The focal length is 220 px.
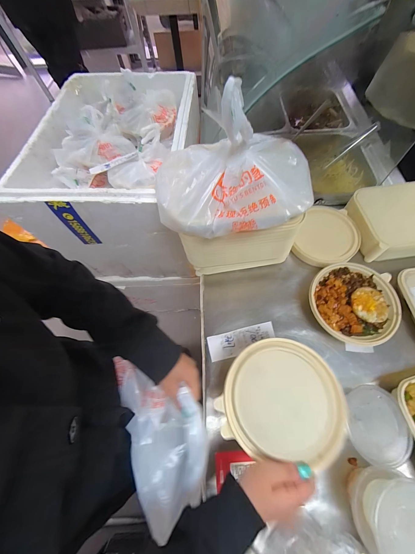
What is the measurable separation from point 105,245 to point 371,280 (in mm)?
695

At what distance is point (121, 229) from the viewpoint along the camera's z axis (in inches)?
23.22

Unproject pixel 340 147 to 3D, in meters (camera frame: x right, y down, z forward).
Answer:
(0.502, -0.491, 0.789)

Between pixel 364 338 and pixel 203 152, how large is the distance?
18.97 inches

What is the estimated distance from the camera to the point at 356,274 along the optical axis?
19.68 inches

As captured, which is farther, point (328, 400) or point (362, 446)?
point (362, 446)

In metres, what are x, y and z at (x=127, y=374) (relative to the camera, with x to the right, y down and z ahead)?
(-0.154, 0.185, 0.463)

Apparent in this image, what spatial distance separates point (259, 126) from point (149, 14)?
2.331 metres

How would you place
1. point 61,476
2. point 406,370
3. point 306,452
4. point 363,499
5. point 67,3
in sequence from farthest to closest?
point 67,3
point 406,370
point 363,499
point 306,452
point 61,476

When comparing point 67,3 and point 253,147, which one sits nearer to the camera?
point 253,147

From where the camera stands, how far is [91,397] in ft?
1.189

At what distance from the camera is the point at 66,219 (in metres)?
0.557

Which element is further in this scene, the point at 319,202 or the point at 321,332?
the point at 319,202

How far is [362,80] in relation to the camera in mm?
866

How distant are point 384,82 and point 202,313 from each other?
1.060 meters

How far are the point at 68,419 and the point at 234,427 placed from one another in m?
0.238

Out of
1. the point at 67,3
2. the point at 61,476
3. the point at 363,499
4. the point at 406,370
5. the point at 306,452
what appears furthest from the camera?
the point at 67,3

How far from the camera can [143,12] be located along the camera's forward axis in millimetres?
1726

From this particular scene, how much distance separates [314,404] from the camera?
0.346m

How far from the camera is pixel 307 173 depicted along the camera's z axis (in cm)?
37.4

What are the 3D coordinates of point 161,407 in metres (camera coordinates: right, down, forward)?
(-0.082, 0.236, 0.439)

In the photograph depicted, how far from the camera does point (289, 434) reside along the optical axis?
0.344m

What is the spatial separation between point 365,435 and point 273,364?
0.195 metres
